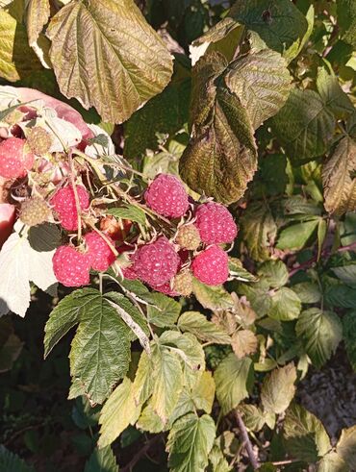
The z-distance from the camera to the green leaf near (217, 137) is 43.3 cm.
Between the surface at (282, 239) and the shaded leaf near (260, 84), the object deeper in the scene is the surface at (282, 239).
Between the green leaf near (217, 137) and the thorny stem near (246, 440), the distance is 24.5 cm.
